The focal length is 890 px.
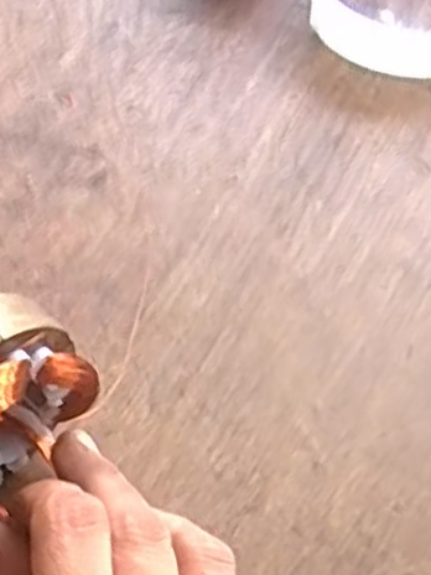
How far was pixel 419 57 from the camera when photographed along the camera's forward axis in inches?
15.15

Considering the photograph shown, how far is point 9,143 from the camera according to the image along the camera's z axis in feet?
1.20

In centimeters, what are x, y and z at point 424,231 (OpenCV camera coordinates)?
(7.8, -2.0, 35.6)

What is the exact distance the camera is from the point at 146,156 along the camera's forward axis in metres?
0.37

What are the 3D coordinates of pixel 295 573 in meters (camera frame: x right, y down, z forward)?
(0.026, 0.092, 0.281)

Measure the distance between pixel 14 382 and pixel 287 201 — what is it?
0.533 ft

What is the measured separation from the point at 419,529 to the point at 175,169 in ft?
0.55

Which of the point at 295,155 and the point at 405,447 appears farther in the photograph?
the point at 295,155

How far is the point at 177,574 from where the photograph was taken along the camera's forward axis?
0.23 m

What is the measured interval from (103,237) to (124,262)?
0.01 metres

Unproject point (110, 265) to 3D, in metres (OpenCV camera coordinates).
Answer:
(-0.040, -0.008, 0.338)

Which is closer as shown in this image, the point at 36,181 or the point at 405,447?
the point at 405,447

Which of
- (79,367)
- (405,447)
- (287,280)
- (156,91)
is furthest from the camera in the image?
(156,91)

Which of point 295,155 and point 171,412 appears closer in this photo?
point 171,412

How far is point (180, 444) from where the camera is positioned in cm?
30.2

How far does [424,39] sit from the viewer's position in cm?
38.1

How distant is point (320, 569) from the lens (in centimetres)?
28.2

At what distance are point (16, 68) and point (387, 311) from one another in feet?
0.61

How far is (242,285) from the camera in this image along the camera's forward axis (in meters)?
0.34

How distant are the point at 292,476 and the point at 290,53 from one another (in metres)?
0.19

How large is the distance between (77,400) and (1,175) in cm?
12.6

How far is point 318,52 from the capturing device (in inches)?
15.78

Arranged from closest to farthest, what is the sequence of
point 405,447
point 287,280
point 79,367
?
point 79,367 → point 405,447 → point 287,280
